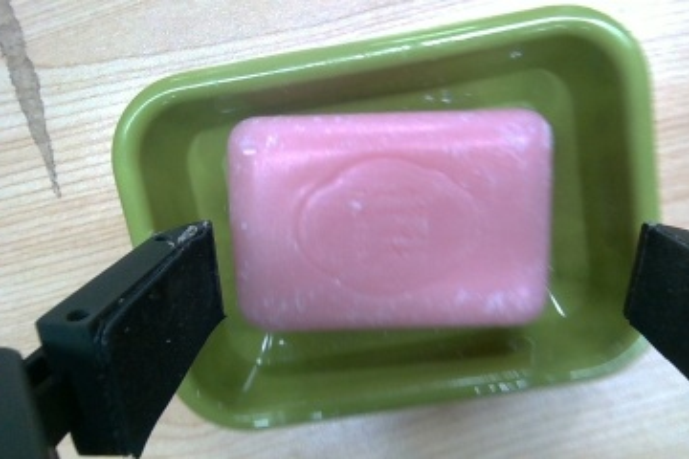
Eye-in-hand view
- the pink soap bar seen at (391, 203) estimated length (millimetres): 71
